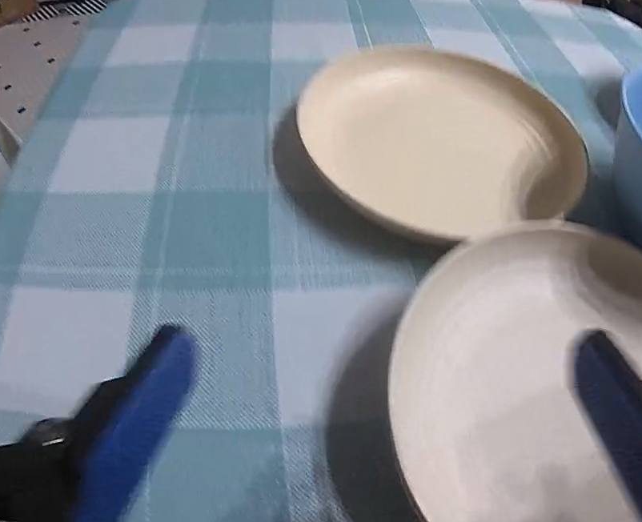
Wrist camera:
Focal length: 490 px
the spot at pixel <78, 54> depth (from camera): 429 millimeters
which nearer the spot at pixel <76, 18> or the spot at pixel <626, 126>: the spot at pixel <626, 126>
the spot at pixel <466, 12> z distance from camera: 532 millimeters
